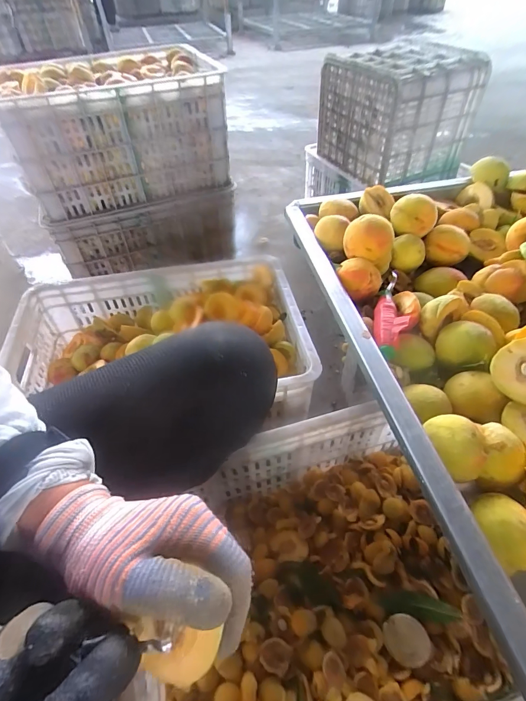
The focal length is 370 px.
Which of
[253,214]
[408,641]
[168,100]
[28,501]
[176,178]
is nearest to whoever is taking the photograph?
[28,501]

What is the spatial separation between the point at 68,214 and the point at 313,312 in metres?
0.711

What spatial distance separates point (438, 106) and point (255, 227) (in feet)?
2.505

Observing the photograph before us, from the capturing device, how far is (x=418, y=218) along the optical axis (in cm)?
53.6

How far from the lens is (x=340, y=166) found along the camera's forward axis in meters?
1.184

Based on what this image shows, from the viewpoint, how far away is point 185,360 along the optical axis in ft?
1.144

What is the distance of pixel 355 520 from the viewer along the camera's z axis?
57.4cm

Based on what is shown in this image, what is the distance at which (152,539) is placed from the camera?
20.7 centimetres

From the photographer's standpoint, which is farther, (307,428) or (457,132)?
(457,132)

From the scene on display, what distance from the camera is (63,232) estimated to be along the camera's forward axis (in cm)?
96.2

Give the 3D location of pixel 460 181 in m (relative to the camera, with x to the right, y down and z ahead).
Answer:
(0.344, -0.294, 0.638)

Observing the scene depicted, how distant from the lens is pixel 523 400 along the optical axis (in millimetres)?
348

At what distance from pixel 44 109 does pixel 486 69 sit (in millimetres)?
1086

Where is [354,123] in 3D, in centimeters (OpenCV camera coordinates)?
(26.2, -64.9, 104.8)

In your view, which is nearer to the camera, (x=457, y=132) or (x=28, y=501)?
(x=28, y=501)

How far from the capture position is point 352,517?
579 millimetres

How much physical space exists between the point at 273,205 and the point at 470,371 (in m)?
1.385

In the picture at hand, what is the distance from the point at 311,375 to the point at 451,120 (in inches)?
36.92

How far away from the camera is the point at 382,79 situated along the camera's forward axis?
916 mm

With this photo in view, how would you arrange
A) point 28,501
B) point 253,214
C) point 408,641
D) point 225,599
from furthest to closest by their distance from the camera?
1. point 253,214
2. point 408,641
3. point 28,501
4. point 225,599

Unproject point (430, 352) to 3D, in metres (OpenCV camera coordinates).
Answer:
(0.188, 0.002, 0.411)

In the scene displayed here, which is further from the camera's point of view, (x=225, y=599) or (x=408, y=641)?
(x=408, y=641)

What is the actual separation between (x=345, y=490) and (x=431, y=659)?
225mm
